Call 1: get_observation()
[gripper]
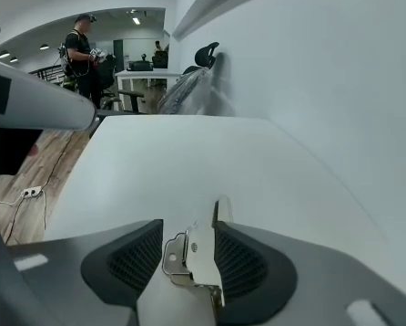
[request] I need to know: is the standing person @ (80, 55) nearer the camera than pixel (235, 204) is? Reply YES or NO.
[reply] NO
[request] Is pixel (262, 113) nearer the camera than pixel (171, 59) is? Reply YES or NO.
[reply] YES
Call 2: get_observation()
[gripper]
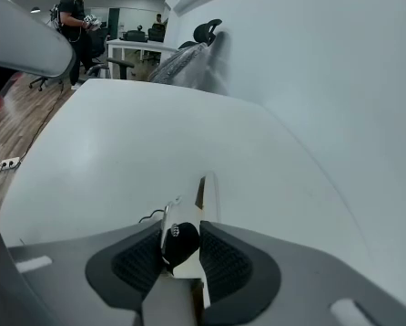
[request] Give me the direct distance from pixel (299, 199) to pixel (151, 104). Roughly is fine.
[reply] 34 cm
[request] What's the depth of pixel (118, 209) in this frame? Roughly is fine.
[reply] 12 cm
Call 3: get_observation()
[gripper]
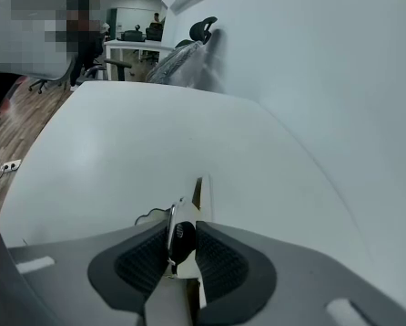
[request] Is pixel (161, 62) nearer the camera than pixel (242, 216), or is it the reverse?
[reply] pixel (242, 216)
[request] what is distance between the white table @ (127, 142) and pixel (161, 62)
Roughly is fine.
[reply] 104 cm
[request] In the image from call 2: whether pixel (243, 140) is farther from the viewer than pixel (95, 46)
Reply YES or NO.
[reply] NO
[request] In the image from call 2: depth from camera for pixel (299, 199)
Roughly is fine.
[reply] 22 cm
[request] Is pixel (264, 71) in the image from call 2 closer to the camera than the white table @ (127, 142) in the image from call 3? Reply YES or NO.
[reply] NO
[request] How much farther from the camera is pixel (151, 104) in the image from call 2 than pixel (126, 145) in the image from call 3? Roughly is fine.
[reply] 8 cm
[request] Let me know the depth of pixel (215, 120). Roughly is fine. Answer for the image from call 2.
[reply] 30 cm
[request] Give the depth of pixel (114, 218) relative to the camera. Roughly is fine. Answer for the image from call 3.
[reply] 12 cm
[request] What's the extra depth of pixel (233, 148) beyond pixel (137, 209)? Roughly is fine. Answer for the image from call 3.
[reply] 12 cm
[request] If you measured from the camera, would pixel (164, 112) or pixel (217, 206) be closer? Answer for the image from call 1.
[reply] pixel (217, 206)
